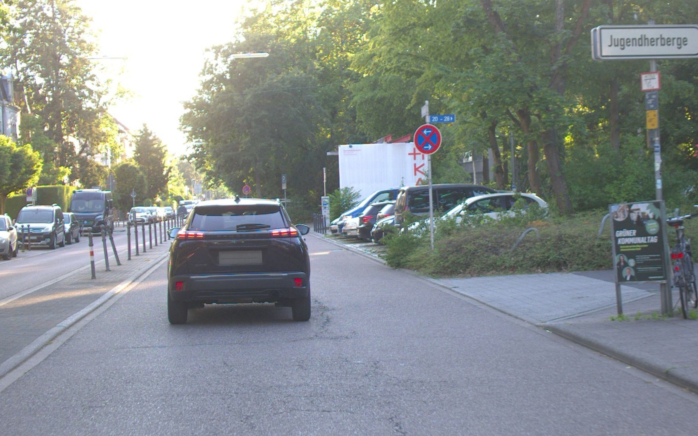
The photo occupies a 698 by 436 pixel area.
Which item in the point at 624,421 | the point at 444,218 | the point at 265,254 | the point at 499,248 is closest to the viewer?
the point at 624,421

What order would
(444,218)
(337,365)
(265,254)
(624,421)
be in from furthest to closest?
(444,218) → (265,254) → (337,365) → (624,421)

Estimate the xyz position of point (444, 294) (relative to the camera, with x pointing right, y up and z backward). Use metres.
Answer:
(1.48, -1.18, -20.74)

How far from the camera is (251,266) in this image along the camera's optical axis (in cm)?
1545

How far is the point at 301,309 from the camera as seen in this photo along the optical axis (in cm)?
1613

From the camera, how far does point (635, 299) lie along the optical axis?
17339mm

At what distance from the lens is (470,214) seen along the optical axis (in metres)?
27.4

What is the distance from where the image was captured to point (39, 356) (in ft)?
43.3

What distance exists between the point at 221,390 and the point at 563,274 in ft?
41.4

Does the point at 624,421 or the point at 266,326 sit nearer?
the point at 624,421

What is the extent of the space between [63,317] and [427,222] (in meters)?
12.6

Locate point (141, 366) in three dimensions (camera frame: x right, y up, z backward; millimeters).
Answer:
(-1914, -1364, -12210)

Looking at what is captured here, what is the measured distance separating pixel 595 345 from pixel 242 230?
14.9 feet

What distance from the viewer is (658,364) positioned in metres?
11.2

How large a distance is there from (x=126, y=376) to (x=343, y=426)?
326cm

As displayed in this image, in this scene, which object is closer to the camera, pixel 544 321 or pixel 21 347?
pixel 21 347

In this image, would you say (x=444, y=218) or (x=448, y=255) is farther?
(x=444, y=218)

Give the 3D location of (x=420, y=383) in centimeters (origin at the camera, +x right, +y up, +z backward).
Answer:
(58, -135, -1084)

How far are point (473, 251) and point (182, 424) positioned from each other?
639 inches

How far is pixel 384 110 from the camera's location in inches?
2761

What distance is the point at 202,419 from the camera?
9.19m

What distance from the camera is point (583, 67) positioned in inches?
1181

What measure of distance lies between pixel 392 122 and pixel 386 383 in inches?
2402
